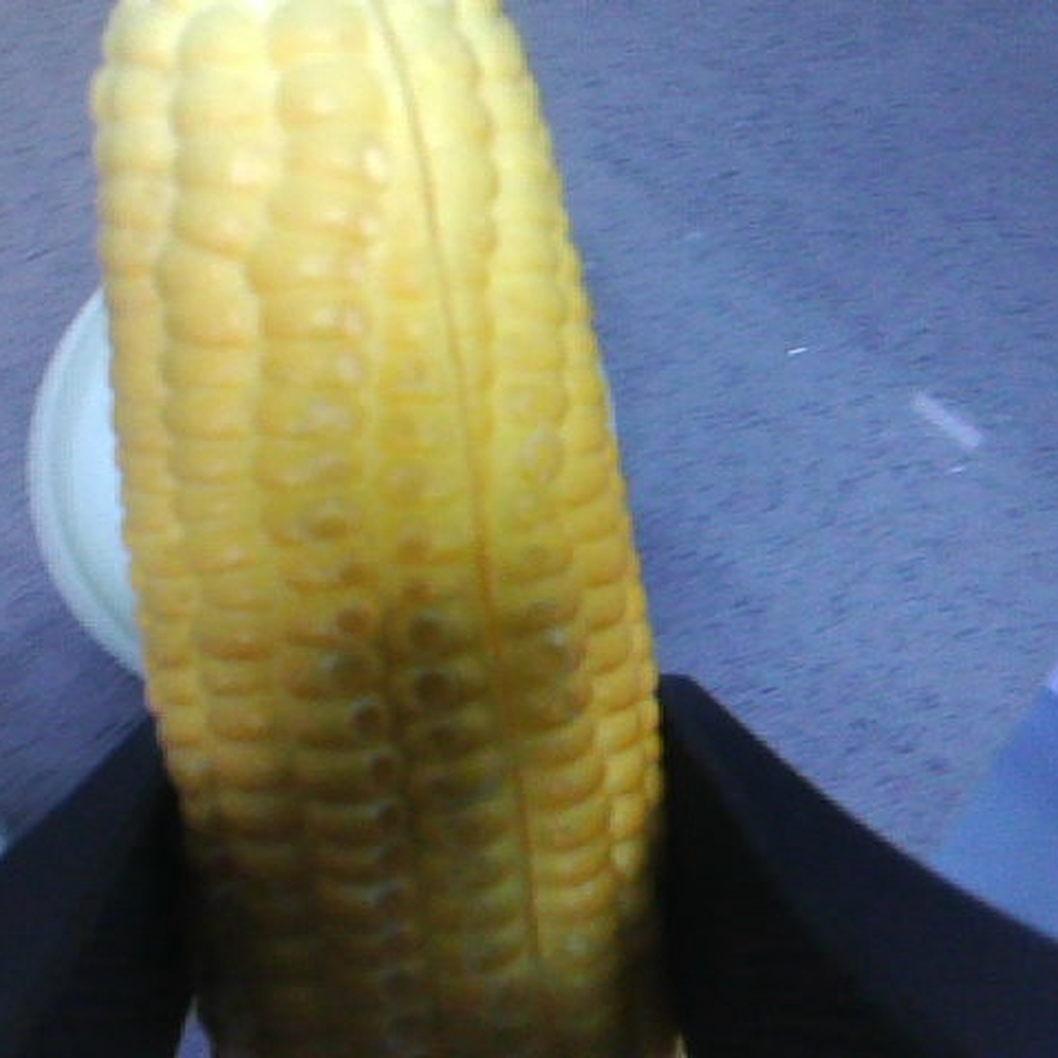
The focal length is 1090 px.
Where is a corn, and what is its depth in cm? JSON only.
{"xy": [389, 574], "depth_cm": 8.9}
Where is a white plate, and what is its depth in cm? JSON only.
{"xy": [76, 483], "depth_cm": 37.0}
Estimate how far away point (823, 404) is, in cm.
41.2
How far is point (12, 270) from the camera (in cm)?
40.6
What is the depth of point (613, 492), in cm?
10.0
